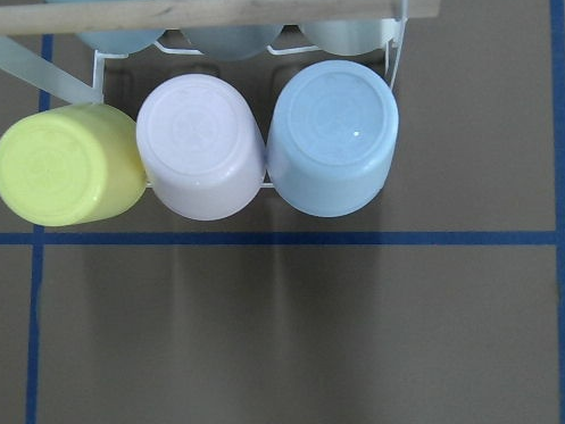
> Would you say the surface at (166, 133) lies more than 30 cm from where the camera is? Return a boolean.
False
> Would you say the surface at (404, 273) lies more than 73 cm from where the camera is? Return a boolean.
False
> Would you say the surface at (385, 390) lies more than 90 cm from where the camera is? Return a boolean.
False
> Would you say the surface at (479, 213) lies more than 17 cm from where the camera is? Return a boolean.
True
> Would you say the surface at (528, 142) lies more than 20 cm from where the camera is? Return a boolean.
True
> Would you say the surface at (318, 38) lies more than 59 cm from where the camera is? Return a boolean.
False
